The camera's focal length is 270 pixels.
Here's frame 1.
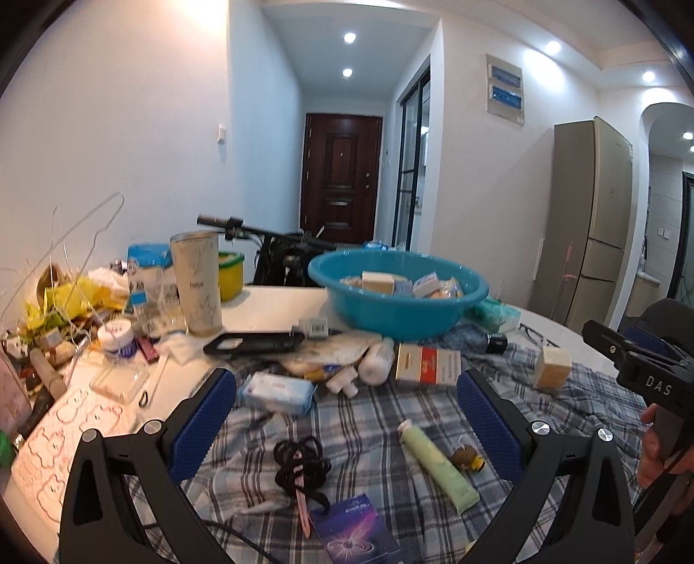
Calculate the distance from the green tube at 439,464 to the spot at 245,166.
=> 72.7 in
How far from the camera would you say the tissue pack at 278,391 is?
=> 10.8 in
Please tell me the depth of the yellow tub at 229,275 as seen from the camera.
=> 20.4 in
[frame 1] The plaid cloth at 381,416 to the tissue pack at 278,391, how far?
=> 4.8 in
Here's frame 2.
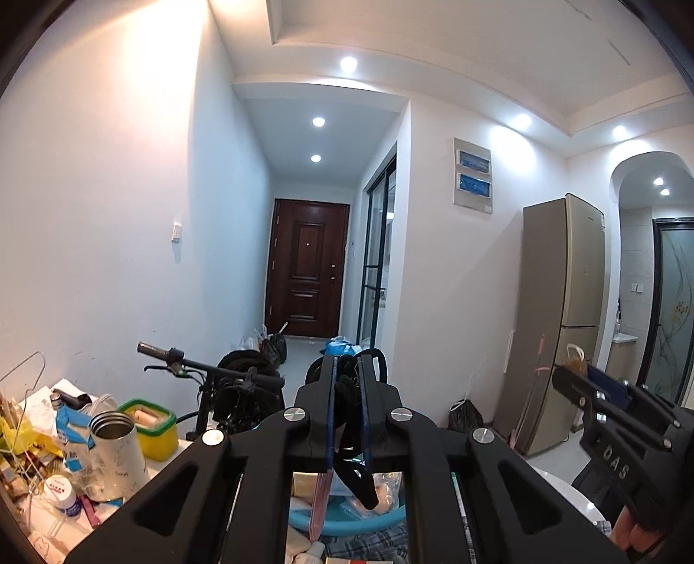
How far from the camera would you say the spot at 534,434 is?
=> 48.8 in
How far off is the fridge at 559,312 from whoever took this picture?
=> 48.1 in
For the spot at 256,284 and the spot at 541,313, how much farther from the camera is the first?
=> 74.3 in
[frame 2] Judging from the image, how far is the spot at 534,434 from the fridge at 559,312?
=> 31.9 in
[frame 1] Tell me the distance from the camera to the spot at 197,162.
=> 37.8 in
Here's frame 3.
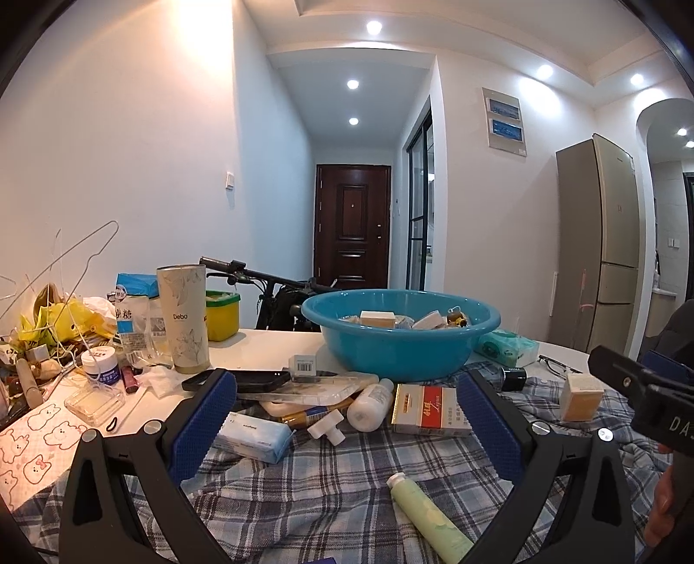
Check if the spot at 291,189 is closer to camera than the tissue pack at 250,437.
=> no
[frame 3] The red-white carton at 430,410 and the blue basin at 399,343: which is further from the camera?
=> the blue basin
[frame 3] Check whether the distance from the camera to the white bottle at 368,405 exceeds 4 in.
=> yes
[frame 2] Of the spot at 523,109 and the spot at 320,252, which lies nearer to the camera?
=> the spot at 523,109
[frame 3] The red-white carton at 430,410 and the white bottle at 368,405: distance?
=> 2.7 in
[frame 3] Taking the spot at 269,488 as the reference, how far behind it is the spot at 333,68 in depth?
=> 58.0 in
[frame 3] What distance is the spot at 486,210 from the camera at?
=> 57.6 in
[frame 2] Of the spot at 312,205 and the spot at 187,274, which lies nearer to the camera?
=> the spot at 187,274
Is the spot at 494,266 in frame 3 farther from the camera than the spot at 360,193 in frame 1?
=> no
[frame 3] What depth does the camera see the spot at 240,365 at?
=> 16.1 in
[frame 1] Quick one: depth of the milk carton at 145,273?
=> 13.4 in
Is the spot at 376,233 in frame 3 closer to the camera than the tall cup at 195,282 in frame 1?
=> no
